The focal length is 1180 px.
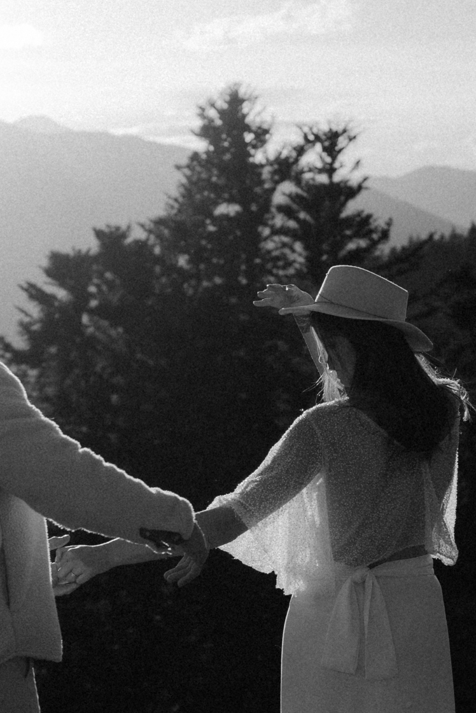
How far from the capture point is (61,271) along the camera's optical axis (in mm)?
41939

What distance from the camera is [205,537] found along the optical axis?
10.9 ft

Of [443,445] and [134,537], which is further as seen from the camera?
[443,445]

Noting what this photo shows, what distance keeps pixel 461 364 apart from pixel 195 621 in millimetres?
10788

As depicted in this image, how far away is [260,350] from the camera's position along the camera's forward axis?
34641 millimetres

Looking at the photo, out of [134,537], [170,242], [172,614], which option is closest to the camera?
[134,537]

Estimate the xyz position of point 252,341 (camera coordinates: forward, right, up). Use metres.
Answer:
(34.98, 0.44, 0.43)

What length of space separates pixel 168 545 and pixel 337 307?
1.10 meters

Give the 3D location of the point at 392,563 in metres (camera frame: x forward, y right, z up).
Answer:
(3.32, 0.43, -0.58)

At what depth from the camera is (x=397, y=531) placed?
3.30m

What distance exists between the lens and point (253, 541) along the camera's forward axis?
3452 mm

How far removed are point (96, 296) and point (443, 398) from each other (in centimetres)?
3660

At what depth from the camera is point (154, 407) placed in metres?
33.5

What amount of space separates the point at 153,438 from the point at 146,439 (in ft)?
0.72

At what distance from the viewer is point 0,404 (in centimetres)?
241

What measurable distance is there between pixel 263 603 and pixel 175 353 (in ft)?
28.1

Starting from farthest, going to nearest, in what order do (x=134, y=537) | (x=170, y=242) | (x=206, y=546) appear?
(x=170, y=242) > (x=206, y=546) > (x=134, y=537)

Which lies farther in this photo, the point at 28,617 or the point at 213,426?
the point at 213,426

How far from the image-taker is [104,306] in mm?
37308

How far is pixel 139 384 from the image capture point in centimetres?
3388

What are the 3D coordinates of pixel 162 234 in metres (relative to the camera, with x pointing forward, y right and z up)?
(40.91, -2.62, 4.25)

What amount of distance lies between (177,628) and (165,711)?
2122 millimetres

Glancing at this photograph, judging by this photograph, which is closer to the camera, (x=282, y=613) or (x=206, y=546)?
(x=206, y=546)
